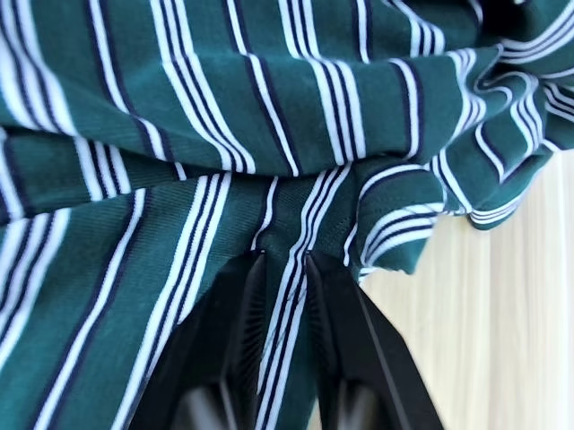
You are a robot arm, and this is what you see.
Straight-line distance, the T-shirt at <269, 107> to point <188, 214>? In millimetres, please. 41
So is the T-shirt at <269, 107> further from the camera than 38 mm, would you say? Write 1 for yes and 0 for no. 1
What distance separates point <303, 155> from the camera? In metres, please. 0.09
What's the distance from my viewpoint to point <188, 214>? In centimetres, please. 9
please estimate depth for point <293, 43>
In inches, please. 3
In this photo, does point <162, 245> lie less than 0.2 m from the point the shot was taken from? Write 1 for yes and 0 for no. 1
